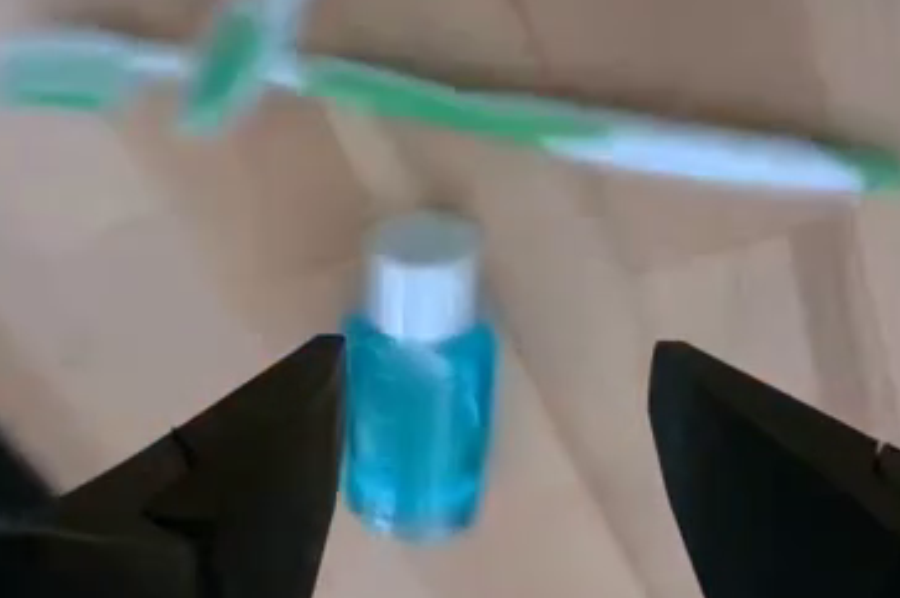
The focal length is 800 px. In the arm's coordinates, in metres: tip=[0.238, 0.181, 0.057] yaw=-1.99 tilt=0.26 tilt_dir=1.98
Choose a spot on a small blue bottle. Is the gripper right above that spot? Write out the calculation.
Small blue bottle: pixel (419, 334)
Going straight down, the gripper lands at: (527, 169)
Error right in the picture ≈ -0.018 m
Error up in the picture ≈ -0.026 m
Picture right, in the arm's axes = (cos(yaw), sin(yaw)) = (cos(-1.99), sin(-1.99)) = (-0.407, -0.913)
Picture up, in the arm's axes = (-sin(yaw), cos(yaw)) = (0.913, -0.407)
Move = error right × picture right + error up × picture up = -0.018 × (-0.407, -0.913) + (-0.026) × (0.913, -0.407) = (-0.016, 0.027) m
New position = tip + move = (0.238, 0.181) + (-0.016, 0.027) = (0.222, 0.208) m
Length of the move = √((-0.016)² + 0.027²) = 0.031 m
Lined up (within 0.02 m)? 0.031 ≥ 0.02, so no
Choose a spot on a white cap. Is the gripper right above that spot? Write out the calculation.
White cap: pixel (424, 248)
Going straight down, the gripper lands at: (527, 169)
Error right in the picture ≈ -0.020 m
Error up in the picture ≈ -0.012 m
Picture right, in the arm's axes = (cos(yaw), sin(yaw)) = (cos(-1.99), sin(-1.99)) = (-0.407, -0.913)
Picture up, in the arm's axes = (-sin(yaw), cos(yaw)) = (0.913, -0.407)
Move = error right × picture right + error up × picture up = -0.020 × (-0.407, -0.913) + (-0.012) × (0.913, -0.407) = (-0.003, 0.023) m
New position = tip + move = (0.238, 0.181) + (-0.003, 0.023) = (0.235, 0.204) m
Length of the move = √((-0.003)² + 0.023²) = 0.023 m
Lined up (within 0.02 m)? 0.023 ≥ 0.02, so no
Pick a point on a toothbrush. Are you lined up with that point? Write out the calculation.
Toothbrush: pixel (65, 67)
Going straight down, the gripper lands at: (527, 169)
Error right in the picture ≈ -0.095 m
Error up in the picture ≈ 0.018 m
Picture right, in the arm's axes = (cos(yaw), sin(yaw)) = (cos(-1.99), sin(-1.99)) = (-0.407, -0.913)
Picture up, in the arm's axes = (-sin(yaw), cos(yaw)) = (0.913, -0.407)
Move = error right × picture right + error up × picture up = -0.095 × (-0.407, -0.913) + 0.018 × (0.913, -0.407) = (0.055, 0.079) m
New position = tip + move = (0.238, 0.181) + (0.055, 0.079) = (0.293, 0.260) m
Length of the move = √(0.055² + 0.079²) = 0.096 m
Lined up (within 0.02 m)? 0.096 ≥ 0.02, so no
